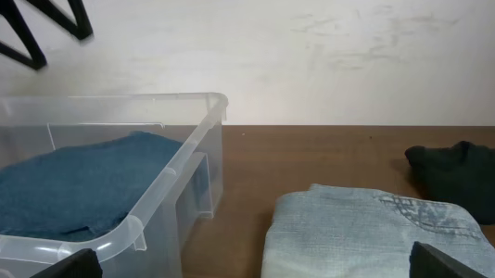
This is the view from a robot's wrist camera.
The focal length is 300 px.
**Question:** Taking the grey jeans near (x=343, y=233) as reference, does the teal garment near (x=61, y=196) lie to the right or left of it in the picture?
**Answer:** left

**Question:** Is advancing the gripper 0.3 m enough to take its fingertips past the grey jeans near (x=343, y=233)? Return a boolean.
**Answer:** true

